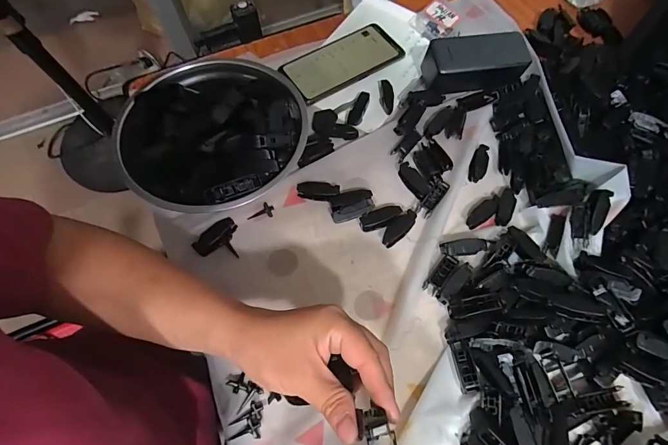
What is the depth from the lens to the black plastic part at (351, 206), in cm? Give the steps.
Edges: (331, 210), (372, 198)
Actual span across the view ≈ 5.1 cm
Apparent span = √((372 - 331)² + (210 - 198)²) = 43 px
Focal length ≈ 370 px
Distance from the camera = focal length · actual span / apparent span = 370 · 5.1 / 43 = 43.9 cm
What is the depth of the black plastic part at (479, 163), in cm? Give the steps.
Edges: (486, 145), (472, 182)
Actual span across the view ≈ 5.0 cm
Apparent span = √((486 - 472)² + (182 - 145)²) = 40 px
Distance from the camera = focal length · actual span / apparent span = 370 · 5.0 / 40 = 46.2 cm
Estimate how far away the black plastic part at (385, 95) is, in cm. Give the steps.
Edges: (385, 79), (388, 115)
Actual span across the view ≈ 4.8 cm
Apparent span = √((388 - 385)² + (115 - 79)²) = 36 px
Distance from the camera = focal length · actual span / apparent span = 370 · 4.8 / 36 = 49.3 cm
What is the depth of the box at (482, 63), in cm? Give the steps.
Edges: (420, 67), (531, 58)
Actual span across the view ≈ 14.8 cm
Apparent span = √((531 - 420)² + (67 - 58)²) = 111 px
Distance from the camera = focal length · actual span / apparent span = 370 · 14.8 / 111 = 49.3 cm
